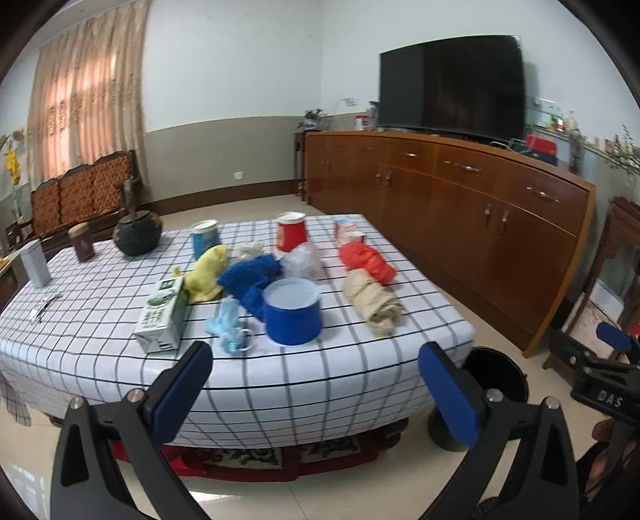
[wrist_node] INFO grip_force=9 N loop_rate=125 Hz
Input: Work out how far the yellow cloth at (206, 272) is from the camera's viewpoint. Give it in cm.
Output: About 35.8 cm.
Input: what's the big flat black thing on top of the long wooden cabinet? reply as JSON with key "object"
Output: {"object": "television"}
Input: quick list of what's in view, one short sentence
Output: There's a table with a checked cloth, crumpled cloths, canisters, a tissue box, a dark pot, a wooden cabinet, a TV, a bench, a curtain and a black bin.
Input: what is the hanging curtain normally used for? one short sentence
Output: It covers a window to block light and give privacy.
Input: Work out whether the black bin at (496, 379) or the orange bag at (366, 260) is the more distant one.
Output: The black bin is the farther one.
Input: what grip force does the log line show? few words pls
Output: 9 N
